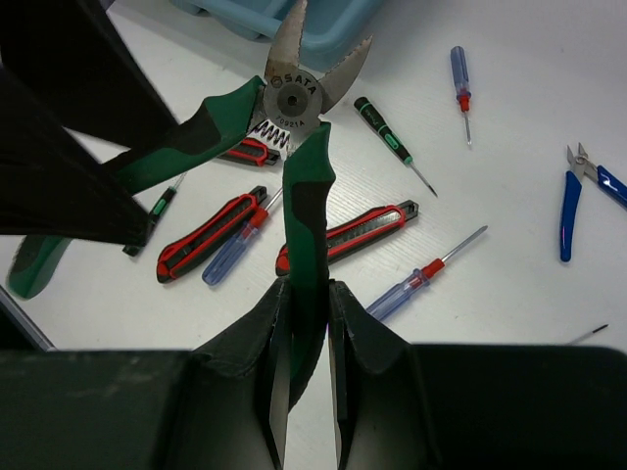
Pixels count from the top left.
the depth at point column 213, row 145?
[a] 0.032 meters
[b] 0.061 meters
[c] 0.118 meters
[c]

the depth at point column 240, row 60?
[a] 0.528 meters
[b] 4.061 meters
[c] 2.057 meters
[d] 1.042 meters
[a]

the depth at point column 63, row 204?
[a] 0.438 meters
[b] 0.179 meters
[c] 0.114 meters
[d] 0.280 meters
[c]

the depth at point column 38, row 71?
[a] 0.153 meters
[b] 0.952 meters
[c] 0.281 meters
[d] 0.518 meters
[a]

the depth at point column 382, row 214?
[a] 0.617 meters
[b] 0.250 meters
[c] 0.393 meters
[c]

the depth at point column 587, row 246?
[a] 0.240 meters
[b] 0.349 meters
[b]

